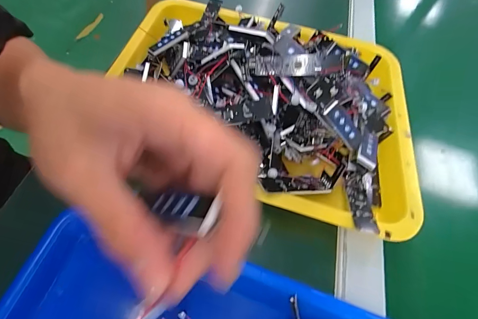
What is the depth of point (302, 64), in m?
0.27
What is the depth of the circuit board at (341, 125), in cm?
27.6
